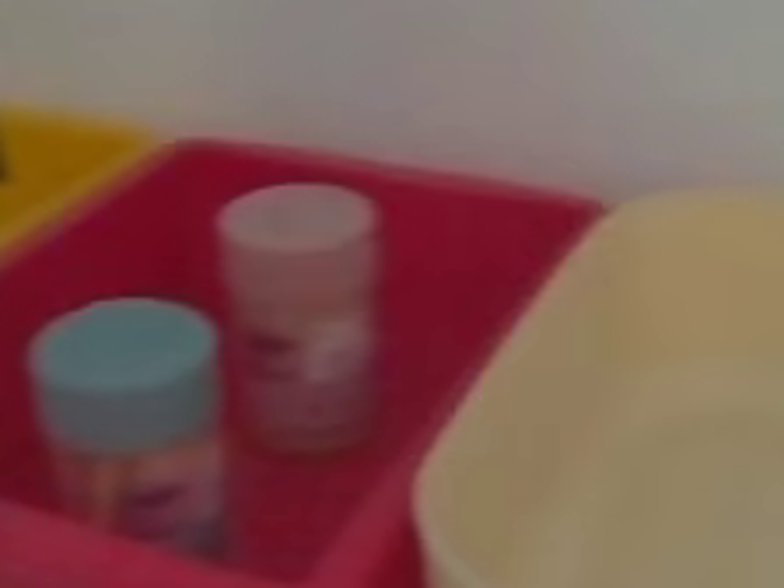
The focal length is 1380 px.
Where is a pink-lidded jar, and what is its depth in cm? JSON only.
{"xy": [295, 239], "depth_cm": 44.1}
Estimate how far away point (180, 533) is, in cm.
39.7
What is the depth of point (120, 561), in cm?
31.6
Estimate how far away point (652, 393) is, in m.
0.502
